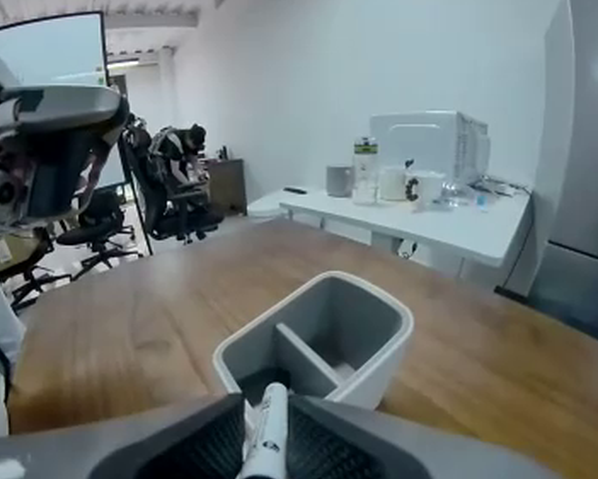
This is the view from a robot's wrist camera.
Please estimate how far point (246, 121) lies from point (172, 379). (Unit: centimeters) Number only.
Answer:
312
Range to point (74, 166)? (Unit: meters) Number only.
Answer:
0.17
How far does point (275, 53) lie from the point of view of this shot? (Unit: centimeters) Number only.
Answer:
224
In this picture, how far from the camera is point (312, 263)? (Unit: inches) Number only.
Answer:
18
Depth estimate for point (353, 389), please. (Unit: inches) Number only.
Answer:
5
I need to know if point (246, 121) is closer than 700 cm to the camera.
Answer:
Yes
